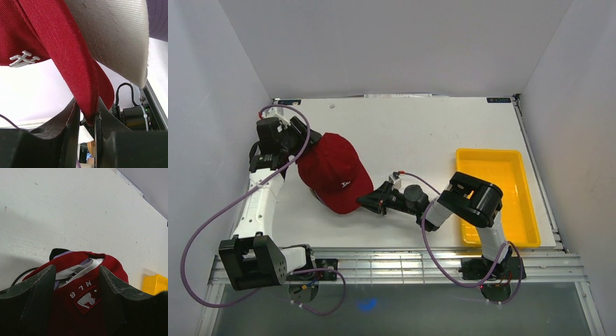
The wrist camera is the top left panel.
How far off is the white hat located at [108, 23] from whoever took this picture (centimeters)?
Close to 10.0 cm.
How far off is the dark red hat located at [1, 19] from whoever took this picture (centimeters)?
Close to 12.7 cm.
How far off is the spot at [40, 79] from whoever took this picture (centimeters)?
Close to 71.6 cm.
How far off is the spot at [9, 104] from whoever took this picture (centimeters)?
Close to 80.5 cm.
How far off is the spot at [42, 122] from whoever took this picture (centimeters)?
Close to 81.0 cm.
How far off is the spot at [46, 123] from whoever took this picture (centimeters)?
Close to 9.0 cm.
